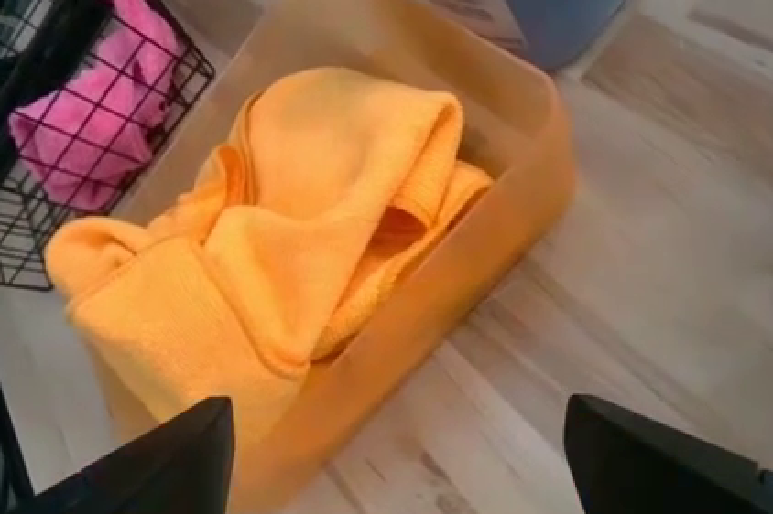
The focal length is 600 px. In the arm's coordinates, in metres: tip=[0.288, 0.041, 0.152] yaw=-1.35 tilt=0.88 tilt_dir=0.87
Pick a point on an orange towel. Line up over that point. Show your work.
Orange towel: at (220, 297)
Where the gripper would land: (621, 466)
Error right in the image ≈ -0.120 m
Error up in the image ≈ 0.064 m
Image right, in the arm's axes = (cos(yaw), sin(yaw)) = (cos(-1.35), sin(-1.35)) = (0.219, -0.976)
Image up, in the arm's axes = (-sin(yaw), cos(yaw)) = (0.976, 0.219)
Move = error right × image right + error up × image up = -0.120 × (0.219, -0.976) + 0.064 × (0.976, 0.219) = (0.036, 0.131) m
Goal = tip + move = (0.288, 0.041) + (0.036, 0.131) = (0.324, 0.172) m
Length of the move = √(0.036² + 0.131²) = 0.136 m
Lined up to begin with (within 0.02 m)? 0.136 ≥ 0.02, so no
